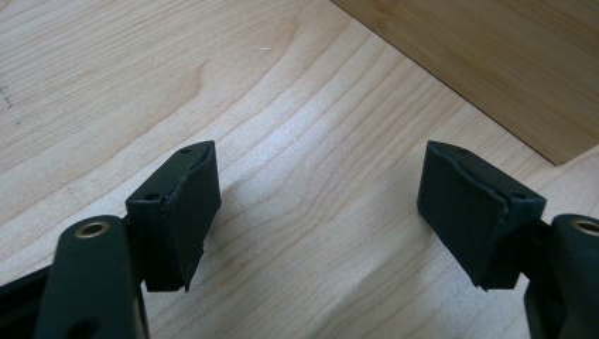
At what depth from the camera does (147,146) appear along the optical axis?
0.369 ft

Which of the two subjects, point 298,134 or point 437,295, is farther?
point 298,134

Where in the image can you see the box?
(495, 64)

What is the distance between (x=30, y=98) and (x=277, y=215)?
4.41 inches

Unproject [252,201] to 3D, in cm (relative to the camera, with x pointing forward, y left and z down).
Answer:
(10.3, 1.6, 1.1)

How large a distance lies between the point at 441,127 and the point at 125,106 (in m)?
0.123

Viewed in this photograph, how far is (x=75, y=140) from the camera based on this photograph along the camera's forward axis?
11.3 cm

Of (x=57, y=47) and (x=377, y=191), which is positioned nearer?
(x=377, y=191)

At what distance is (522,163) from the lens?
111 mm

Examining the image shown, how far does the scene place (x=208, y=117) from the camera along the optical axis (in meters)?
0.118

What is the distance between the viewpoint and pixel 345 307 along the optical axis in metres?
0.090

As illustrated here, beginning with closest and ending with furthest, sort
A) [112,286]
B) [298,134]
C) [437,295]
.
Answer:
[112,286]
[437,295]
[298,134]

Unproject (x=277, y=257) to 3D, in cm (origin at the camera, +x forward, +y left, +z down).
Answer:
(9.6, 0.7, 2.7)

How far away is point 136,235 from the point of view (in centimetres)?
6.5

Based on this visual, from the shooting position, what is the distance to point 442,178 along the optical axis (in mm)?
81

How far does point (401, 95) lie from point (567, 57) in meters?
0.051

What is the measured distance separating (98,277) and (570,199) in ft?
0.454

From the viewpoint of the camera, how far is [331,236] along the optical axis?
9.8 cm
